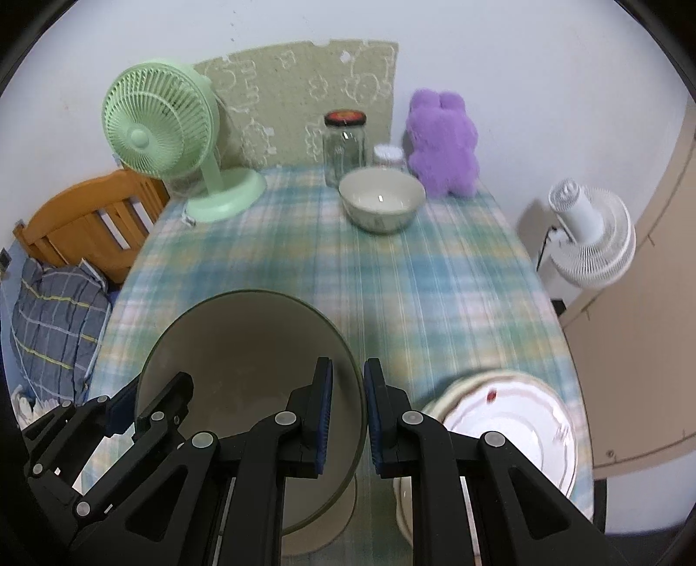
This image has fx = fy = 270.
What's the distance from my viewpoint to point 483,277? Report lengths in mm. Tell me briefly.
About 351 mm.

What is the Euclidean distance between point 445,77 and point 366,81? Report lengths in mm. Tell me briefly.
The distance is about 153 mm.

At what distance from the camera does point 311,258 appear? Report lengths in mm. Tell me briefly.
Approximately 369 mm.

